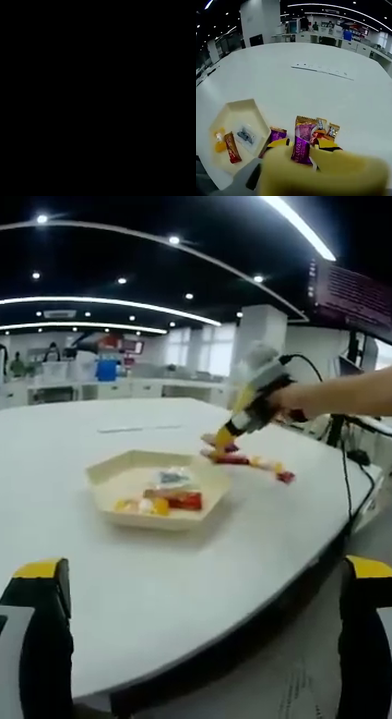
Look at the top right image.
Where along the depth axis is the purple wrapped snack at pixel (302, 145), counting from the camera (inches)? Maybe 4.3 in.
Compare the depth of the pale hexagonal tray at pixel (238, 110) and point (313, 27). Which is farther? It's point (313, 27).
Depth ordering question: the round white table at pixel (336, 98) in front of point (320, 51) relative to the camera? Yes
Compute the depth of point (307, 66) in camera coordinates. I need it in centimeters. That's 38.5 cm.
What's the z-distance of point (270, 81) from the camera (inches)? 12.8 in or so.
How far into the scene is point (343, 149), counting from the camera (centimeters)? Around 14.1 cm.
